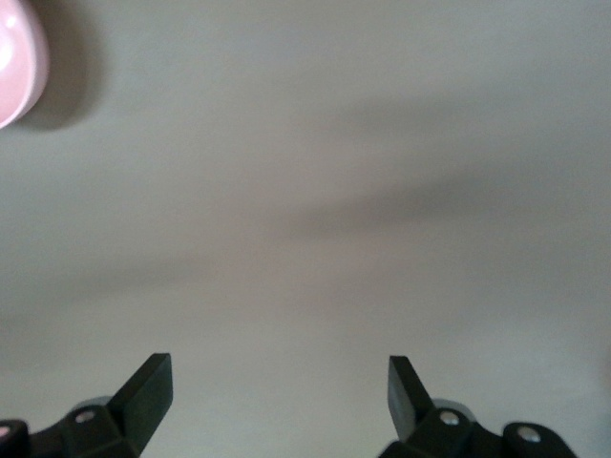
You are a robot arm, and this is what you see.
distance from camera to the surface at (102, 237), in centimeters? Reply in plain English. 38.3 cm, roughly.
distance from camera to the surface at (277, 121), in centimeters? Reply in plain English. 35.1 cm, roughly.
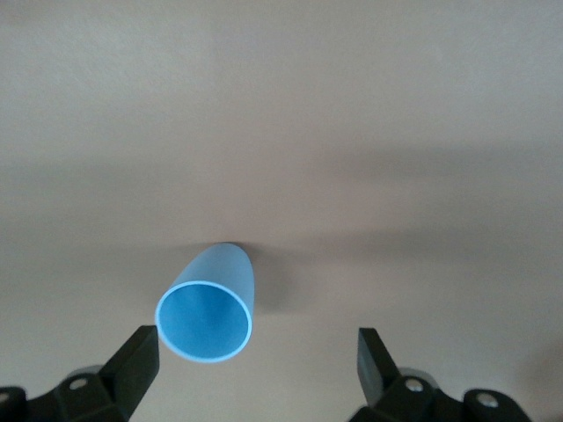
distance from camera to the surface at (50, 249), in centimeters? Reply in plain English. 37.5 cm, roughly.
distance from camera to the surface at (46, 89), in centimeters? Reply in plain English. 32.1 cm, roughly.
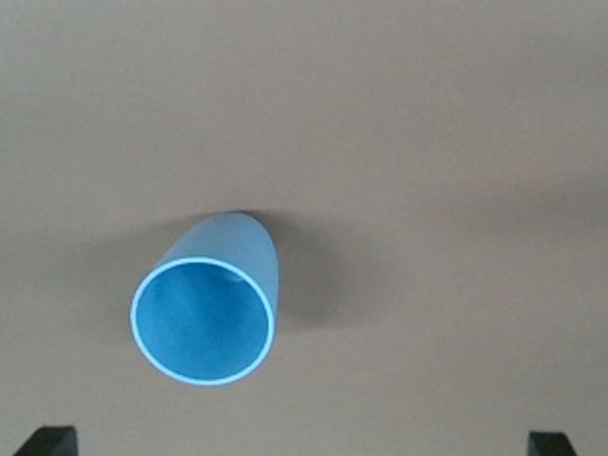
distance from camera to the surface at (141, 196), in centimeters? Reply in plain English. 51.8 cm, roughly.
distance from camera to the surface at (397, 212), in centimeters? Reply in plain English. 50.7 cm, roughly.
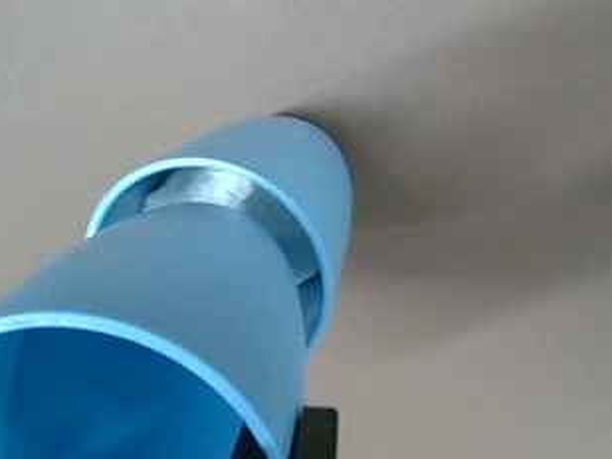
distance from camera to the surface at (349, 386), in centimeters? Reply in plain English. 36.5 cm, roughly.
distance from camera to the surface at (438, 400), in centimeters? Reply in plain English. 35.8 cm, roughly.
